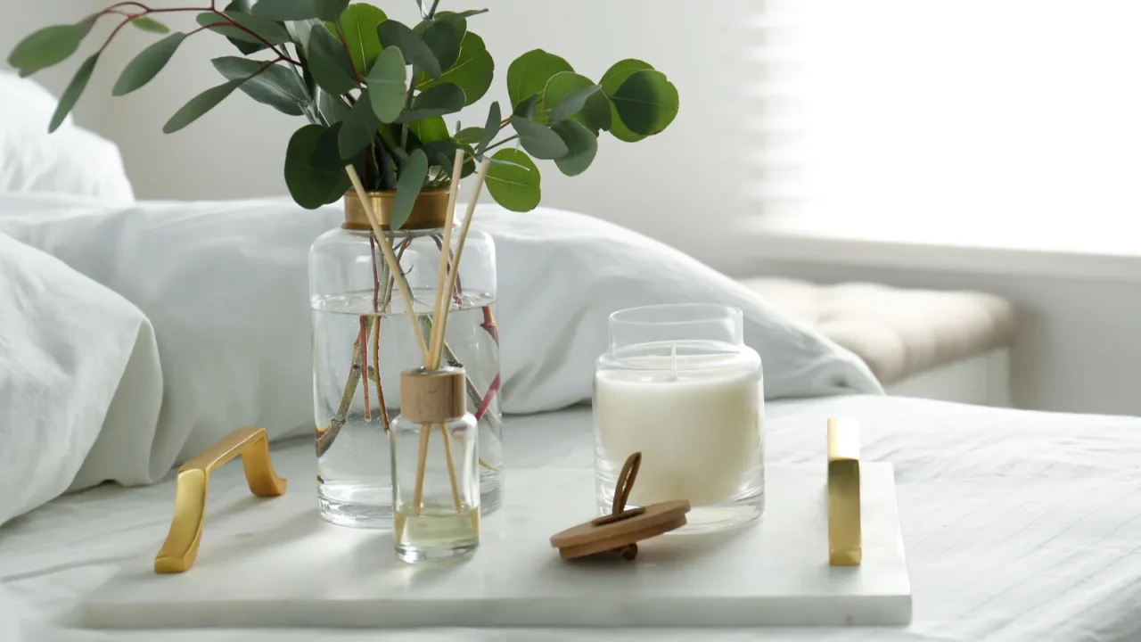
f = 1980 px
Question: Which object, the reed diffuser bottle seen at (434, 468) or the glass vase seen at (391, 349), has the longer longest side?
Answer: the glass vase

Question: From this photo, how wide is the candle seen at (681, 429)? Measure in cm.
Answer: 8.8cm

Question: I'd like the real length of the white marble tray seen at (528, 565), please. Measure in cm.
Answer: 39.2cm

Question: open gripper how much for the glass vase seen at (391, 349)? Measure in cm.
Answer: 10.0cm

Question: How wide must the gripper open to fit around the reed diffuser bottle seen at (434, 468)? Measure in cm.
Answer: 4.2cm

